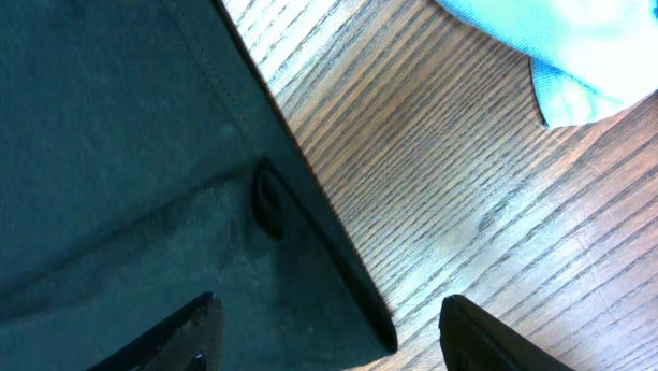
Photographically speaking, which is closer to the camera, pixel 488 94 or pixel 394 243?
pixel 488 94

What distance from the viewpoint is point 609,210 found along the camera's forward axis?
141 millimetres

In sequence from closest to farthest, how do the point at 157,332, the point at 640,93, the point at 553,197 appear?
the point at 157,332
the point at 640,93
the point at 553,197

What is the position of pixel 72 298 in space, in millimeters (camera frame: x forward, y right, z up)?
(183, -135, -59)

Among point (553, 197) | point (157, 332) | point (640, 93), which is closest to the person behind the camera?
point (157, 332)

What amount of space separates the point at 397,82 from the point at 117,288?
169 millimetres

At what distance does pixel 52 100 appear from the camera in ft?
0.481

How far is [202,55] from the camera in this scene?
13.4cm

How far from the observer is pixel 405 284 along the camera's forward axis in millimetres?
162

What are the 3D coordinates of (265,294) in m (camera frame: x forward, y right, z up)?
(0.170, -0.031, -0.053)

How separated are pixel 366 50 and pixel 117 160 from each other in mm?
117

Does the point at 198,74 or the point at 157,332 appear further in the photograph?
the point at 198,74

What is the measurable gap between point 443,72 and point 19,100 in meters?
0.176

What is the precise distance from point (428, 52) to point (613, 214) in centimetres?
10.2

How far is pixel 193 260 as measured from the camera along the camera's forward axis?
167 millimetres

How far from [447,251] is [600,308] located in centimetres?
7.7

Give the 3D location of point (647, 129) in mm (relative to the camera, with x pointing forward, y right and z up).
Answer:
(129, 120, 21)

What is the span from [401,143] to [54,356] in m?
0.228

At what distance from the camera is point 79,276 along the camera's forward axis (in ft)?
0.582

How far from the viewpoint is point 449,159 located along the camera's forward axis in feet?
0.460

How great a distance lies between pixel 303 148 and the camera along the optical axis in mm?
144

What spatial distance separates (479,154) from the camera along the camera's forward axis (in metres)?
0.138
